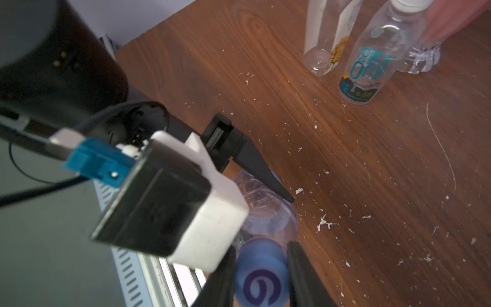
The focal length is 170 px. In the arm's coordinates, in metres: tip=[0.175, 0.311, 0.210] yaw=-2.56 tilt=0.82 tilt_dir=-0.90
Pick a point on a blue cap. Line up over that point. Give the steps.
Blue cap: pixel (261, 277)
Spot straight below the gripper: (255, 252)
Offset right in the image ≈ 0.005 m
Offset up in the image ≈ -0.006 m
Image right, in the arm's axes = (cos(yaw), sin(yaw)) = (cos(-2.56), sin(-2.56)) = (-0.836, -0.549)
Image up, in the arm's axes = (-sin(yaw), cos(yaw)) = (0.549, -0.836)
Move = offset right × image right + offset up × image up = 0.005 × (-0.836, -0.549) + (-0.006) × (0.549, -0.836) = (-0.007, 0.002) m
New position = tip + move = (0.175, 0.311) + (-0.007, 0.002) = (0.168, 0.313) m
Length of the move = √((-0.007)² + 0.002²) = 0.007 m
Lined up already (within 0.02 m)? 0.007 < 0.02, so yes
